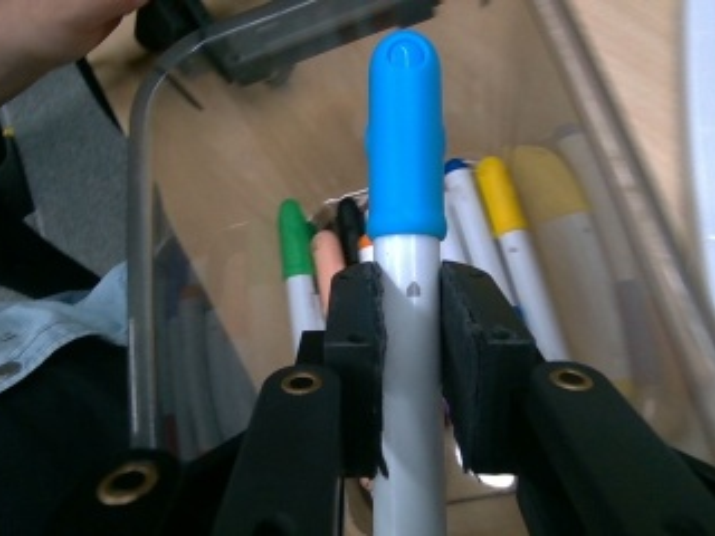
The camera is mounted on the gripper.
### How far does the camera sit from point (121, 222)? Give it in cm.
114.8 cm

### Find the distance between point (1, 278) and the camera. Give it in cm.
48.1 cm

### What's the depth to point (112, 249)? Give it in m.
1.131 m

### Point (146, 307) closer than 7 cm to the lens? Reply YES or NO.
NO

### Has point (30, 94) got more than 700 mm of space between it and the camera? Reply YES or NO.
YES

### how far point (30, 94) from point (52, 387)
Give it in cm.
145.7 cm

